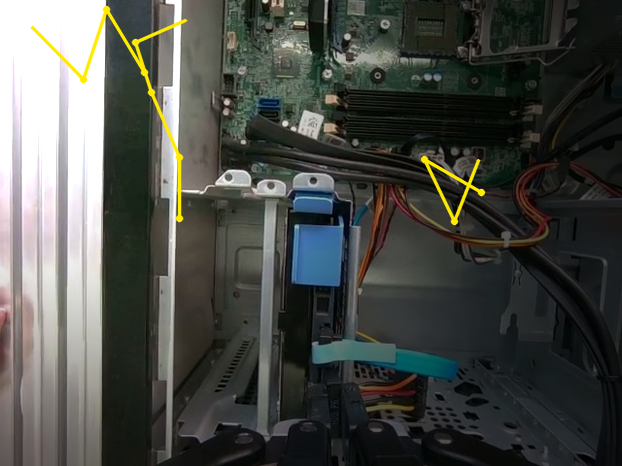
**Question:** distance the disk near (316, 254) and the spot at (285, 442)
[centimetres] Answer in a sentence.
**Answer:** From the disk near (316, 254) to the spot at (285, 442) it is 7.7 centimetres.

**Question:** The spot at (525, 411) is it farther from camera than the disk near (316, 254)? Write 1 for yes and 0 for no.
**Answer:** 1

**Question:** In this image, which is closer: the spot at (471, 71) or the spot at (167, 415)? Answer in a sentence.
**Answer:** Of the spot at (471, 71) and the spot at (167, 415), nearest the camera position is the spot at (167, 415).

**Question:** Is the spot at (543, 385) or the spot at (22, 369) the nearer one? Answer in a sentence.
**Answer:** Out of the spot at (543, 385) and the spot at (22, 369), closest to the camera is the spot at (543, 385).

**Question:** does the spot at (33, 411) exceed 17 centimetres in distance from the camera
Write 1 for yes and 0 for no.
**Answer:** 1

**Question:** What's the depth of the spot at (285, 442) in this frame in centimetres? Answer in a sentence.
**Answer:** The depth of the spot at (285, 442) is 10.9 centimetres.

